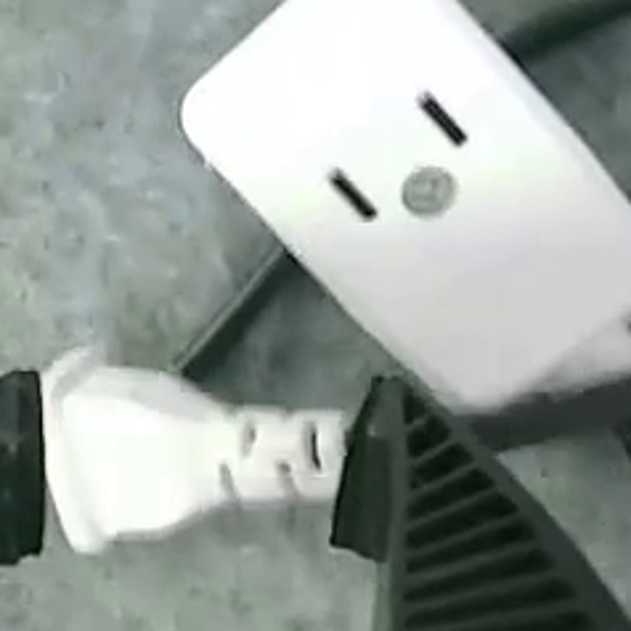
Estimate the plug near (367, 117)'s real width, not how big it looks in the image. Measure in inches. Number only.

1.1

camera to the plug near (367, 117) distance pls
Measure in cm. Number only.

12.3

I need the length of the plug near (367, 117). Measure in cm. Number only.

4.8

